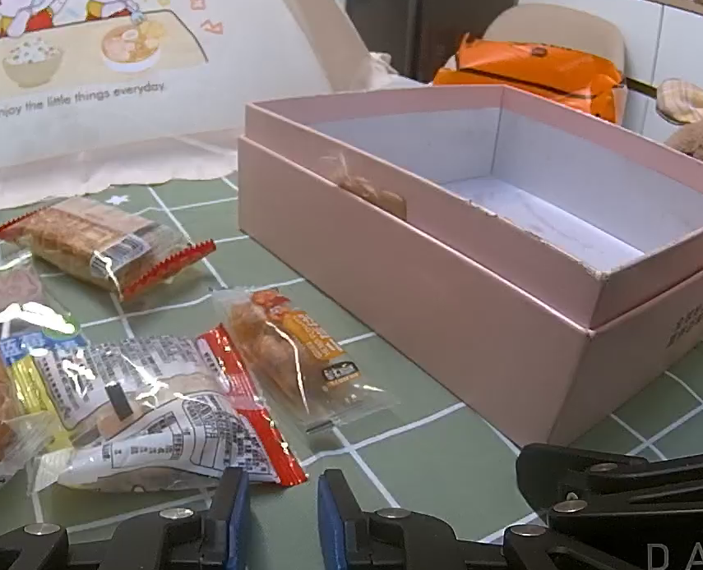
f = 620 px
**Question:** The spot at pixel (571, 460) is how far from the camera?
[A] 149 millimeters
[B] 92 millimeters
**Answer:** A

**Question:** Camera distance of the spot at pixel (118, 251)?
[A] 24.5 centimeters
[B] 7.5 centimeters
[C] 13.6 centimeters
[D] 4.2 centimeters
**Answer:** A

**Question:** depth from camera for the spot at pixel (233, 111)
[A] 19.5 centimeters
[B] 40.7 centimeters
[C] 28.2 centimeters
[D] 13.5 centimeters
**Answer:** B

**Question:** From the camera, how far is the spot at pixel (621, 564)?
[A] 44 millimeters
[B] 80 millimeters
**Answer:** B

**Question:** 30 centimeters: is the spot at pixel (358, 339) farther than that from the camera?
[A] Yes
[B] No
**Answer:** B

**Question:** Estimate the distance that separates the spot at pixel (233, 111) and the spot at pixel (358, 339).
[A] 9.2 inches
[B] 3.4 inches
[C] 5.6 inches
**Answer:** A

